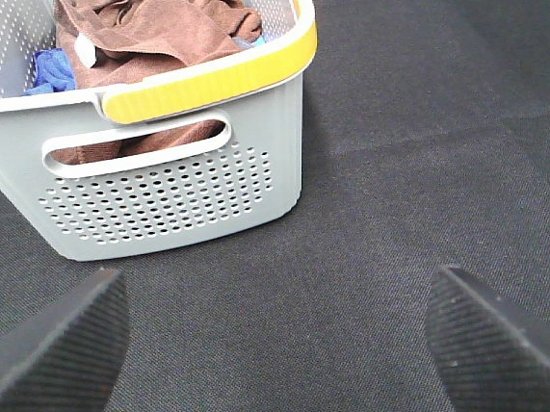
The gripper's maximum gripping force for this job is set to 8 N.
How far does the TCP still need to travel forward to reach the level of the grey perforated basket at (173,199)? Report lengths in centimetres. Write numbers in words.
Twenty-four centimetres.
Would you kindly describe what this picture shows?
A light grey perforated plastic basket with a yellow handle holds brown and blue fabric on a dark woven surface, with two dark ribbed gripper fingers visible at the bottom corners.
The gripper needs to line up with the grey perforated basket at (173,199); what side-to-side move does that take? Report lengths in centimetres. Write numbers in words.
Left eight centimetres.
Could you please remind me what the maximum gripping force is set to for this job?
The maximum gripping force is set to 8 N.
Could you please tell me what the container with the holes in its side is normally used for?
It is normally used for holding and carrying items such as laundry.
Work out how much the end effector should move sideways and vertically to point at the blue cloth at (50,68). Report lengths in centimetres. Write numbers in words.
Left twenty-two centimetres, up zero centimetres.
